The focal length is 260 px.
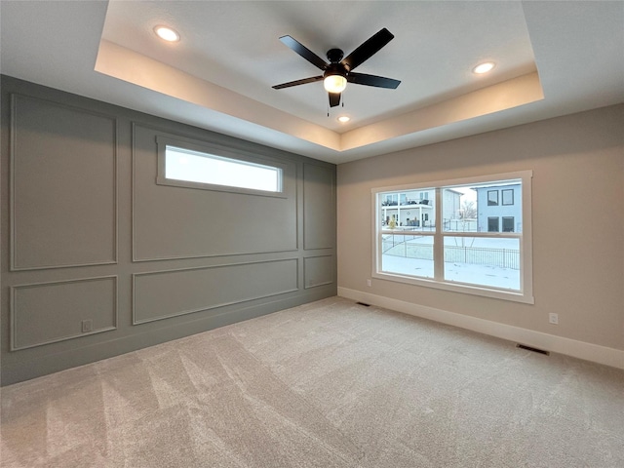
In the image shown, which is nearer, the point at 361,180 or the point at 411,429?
the point at 411,429

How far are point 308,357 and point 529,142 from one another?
3.54 meters

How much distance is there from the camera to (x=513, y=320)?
10.4ft

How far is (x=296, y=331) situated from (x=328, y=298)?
1683mm

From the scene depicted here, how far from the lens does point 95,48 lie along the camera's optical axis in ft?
6.18

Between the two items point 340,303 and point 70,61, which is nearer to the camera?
point 70,61

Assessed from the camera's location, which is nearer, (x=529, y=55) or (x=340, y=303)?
(x=529, y=55)

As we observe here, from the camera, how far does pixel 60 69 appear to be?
2125 mm

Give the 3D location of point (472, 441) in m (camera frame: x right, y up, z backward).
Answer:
(1.02, -1.32, -1.65)

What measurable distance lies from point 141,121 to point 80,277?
175 cm

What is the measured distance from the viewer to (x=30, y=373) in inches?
90.4

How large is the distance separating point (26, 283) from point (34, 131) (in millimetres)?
1355

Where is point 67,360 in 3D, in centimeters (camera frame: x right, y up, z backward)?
(-232, -120, -246)

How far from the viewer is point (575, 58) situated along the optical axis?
75.6 inches

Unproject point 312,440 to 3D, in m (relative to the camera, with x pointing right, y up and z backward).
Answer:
(0.00, -1.31, -1.65)

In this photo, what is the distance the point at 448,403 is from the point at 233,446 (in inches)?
63.0

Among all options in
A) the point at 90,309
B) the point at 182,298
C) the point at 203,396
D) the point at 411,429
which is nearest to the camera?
the point at 411,429

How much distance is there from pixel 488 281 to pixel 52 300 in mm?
4881

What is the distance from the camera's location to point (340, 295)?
5164 mm

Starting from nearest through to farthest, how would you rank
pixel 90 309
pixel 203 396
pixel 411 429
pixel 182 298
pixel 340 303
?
1. pixel 411 429
2. pixel 203 396
3. pixel 90 309
4. pixel 182 298
5. pixel 340 303

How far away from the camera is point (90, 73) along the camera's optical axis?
2.18 metres

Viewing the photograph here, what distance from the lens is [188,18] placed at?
6.29 ft

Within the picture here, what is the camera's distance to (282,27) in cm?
204
